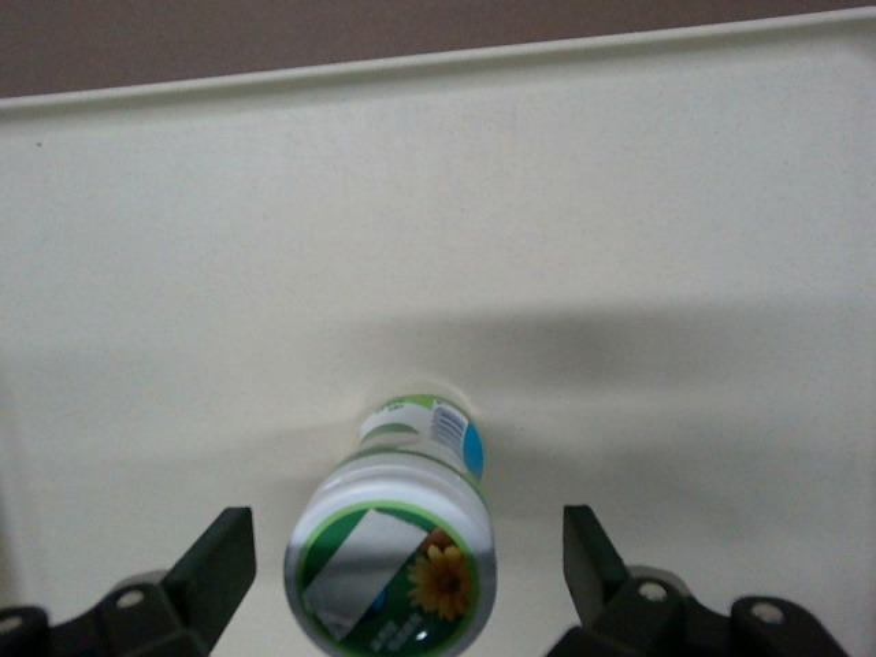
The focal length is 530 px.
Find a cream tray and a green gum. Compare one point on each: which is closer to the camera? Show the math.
Cream tray: at (549, 204), depth ≈ 19.8 cm
Green gum: at (396, 555), depth ≈ 13.0 cm
Depths: 13.0 < 19.8
Answer: green gum
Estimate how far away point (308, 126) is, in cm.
19.7
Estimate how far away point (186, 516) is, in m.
0.224
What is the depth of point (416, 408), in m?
0.198
